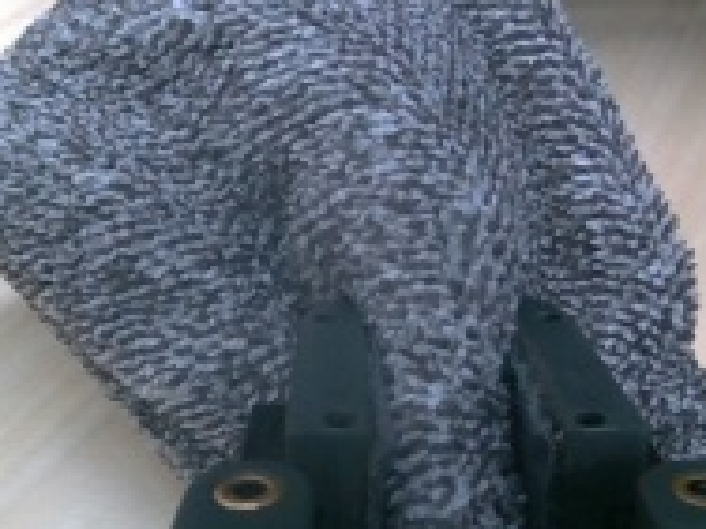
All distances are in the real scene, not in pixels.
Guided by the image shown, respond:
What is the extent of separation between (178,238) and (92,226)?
1.1cm

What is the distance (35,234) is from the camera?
105 millimetres

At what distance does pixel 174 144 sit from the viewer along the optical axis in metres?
0.11

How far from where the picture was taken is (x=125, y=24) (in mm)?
114

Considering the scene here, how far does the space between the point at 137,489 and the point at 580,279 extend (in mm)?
90

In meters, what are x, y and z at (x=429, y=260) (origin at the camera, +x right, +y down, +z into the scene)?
(0.009, 0.000, 0.092)

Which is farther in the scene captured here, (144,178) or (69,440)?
(69,440)

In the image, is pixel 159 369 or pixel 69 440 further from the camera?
pixel 69 440

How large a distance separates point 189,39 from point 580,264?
0.06 metres

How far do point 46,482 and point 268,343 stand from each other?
0.231 ft

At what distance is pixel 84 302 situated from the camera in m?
0.10

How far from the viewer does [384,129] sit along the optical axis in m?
0.10

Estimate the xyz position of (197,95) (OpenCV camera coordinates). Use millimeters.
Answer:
(-20, -22, 108)

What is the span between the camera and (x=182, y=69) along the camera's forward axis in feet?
0.36

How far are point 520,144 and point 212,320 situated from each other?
0.04 metres

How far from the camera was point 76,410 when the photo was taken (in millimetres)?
152

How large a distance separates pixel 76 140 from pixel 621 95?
15.8cm

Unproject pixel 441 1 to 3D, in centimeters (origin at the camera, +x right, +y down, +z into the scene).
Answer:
(1.2, -3.7, 11.7)

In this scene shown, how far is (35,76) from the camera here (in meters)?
0.12

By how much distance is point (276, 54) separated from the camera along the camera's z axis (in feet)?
0.35
